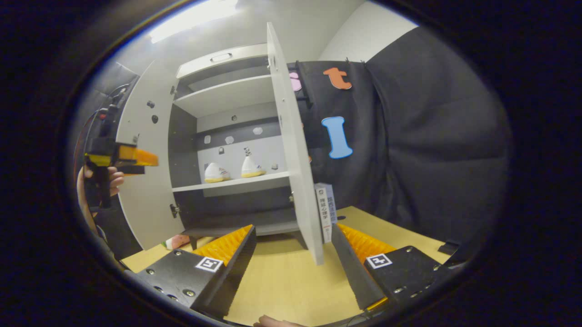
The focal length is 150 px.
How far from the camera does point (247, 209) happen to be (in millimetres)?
700

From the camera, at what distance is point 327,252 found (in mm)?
399

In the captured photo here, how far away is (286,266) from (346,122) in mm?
983

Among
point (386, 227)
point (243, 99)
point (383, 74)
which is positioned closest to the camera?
point (386, 227)

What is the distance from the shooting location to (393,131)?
82.3 centimetres

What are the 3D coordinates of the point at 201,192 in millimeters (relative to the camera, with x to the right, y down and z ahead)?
(-489, 156, 668)

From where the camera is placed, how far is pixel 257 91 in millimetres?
585

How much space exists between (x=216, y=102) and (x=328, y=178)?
2.718ft

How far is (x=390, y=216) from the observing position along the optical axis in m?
0.887

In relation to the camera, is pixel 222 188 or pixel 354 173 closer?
pixel 222 188

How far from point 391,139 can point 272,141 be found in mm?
839

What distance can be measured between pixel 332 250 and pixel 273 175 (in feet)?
1.154

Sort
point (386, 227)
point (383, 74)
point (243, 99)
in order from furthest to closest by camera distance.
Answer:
1. point (383, 74)
2. point (243, 99)
3. point (386, 227)

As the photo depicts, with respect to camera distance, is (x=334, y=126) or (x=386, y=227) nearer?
(x=386, y=227)

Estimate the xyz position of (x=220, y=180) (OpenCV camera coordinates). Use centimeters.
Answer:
(-24.7, 5.5, 45.9)

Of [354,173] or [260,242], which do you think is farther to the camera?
[354,173]

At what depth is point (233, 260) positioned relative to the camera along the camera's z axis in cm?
7.8

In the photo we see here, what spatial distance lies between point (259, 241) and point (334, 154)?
72.3 cm

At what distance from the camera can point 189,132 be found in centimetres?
62.5

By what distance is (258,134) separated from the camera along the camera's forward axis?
2.429ft

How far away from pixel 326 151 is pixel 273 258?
0.747 metres

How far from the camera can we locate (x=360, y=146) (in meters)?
0.899

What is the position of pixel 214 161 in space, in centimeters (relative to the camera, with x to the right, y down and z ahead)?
(-42.2, -3.4, 71.6)
